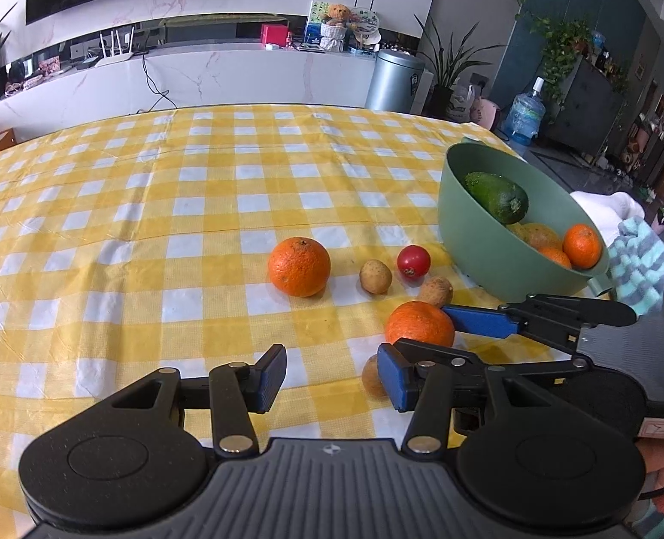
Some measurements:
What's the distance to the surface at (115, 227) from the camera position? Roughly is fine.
24 cm.
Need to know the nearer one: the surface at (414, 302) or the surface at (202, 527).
The surface at (202, 527).
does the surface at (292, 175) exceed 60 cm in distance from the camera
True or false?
False.
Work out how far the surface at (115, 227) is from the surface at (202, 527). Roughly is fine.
29 cm.
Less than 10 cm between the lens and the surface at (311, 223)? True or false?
False.
